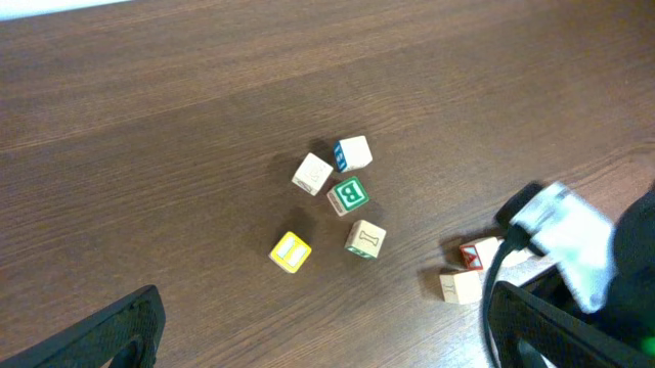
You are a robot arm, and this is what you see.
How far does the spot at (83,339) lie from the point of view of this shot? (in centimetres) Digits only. 7
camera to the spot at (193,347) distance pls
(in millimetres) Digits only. 309
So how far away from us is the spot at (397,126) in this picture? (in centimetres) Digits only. 42
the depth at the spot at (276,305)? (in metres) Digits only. 0.34
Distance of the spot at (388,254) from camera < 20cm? No.
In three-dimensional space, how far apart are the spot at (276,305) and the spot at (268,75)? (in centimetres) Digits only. 26
